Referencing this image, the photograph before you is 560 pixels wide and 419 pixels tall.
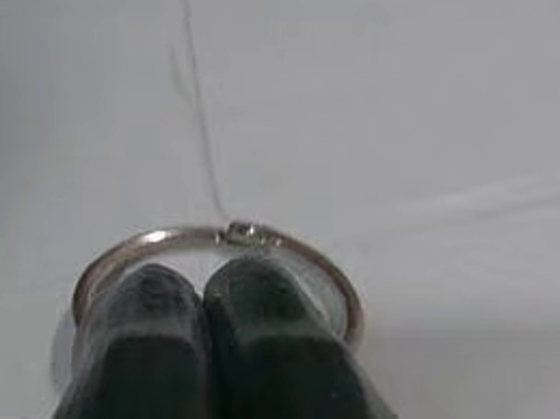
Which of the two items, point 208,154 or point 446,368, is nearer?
point 446,368

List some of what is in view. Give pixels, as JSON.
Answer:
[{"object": "silver ring", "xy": [228, 236]}]

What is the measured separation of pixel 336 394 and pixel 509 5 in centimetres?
14.3

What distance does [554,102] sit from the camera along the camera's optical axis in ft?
0.548

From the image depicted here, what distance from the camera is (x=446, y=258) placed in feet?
0.439

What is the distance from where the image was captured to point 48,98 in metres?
0.170

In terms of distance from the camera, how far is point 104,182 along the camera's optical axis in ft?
0.485

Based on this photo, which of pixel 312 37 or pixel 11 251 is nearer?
pixel 11 251

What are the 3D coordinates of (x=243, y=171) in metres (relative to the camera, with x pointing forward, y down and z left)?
(0.150, -0.006, 0.007)

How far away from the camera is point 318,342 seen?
8.1cm

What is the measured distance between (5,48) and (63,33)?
1.3 centimetres

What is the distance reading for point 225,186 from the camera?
0.147 meters

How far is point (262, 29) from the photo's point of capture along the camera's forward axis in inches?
7.50

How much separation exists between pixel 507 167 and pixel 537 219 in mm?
13

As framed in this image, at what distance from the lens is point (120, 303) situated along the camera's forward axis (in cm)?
9.6

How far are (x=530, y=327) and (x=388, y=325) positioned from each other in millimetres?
19

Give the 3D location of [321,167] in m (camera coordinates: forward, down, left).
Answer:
(0.151, -0.007, -0.006)
